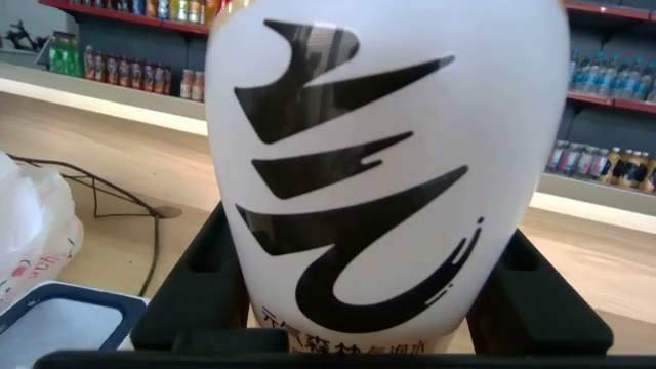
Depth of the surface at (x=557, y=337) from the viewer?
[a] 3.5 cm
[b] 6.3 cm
[b]
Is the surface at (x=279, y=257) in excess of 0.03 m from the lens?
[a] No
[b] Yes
[b]
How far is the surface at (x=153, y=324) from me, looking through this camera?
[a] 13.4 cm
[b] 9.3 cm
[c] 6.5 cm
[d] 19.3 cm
[c]
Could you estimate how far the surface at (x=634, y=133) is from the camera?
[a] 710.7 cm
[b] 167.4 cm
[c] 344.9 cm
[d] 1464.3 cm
[b]
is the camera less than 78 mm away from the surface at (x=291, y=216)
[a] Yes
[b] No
[a]
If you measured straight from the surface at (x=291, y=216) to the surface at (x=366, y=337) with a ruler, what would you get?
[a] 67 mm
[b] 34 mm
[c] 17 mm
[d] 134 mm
[b]
